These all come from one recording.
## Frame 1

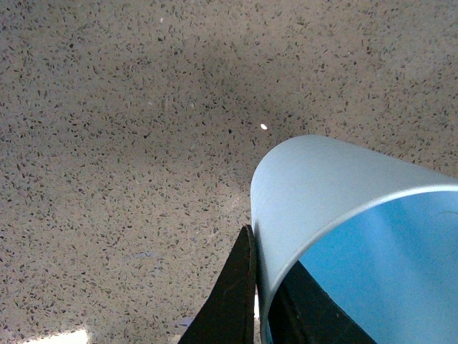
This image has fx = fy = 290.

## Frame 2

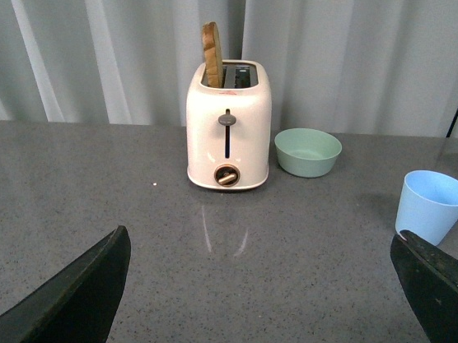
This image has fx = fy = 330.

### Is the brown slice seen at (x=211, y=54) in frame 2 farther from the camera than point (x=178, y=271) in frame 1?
yes

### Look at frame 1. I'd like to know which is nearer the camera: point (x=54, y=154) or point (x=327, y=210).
point (x=327, y=210)

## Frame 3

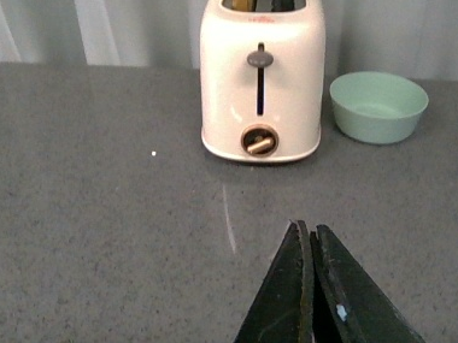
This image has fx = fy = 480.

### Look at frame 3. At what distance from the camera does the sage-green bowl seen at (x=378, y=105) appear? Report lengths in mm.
633

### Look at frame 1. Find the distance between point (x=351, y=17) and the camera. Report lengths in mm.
192

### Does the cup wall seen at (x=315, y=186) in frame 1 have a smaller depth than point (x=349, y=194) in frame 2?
yes

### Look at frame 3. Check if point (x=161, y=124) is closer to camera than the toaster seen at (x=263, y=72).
no

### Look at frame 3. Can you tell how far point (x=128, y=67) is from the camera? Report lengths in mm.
767

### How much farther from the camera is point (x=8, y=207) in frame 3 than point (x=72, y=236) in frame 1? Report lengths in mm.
315

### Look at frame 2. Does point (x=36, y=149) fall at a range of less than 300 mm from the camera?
no

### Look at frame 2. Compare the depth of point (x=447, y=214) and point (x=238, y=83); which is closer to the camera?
point (x=447, y=214)

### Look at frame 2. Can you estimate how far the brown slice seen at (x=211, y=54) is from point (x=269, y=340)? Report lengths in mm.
387

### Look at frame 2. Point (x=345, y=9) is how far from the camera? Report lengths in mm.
593

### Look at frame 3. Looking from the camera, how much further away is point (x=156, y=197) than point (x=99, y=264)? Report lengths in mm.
71

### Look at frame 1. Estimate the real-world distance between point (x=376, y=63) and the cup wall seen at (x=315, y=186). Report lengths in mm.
157

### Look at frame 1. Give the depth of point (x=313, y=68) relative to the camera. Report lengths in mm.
191

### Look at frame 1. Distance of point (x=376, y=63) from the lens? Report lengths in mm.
195

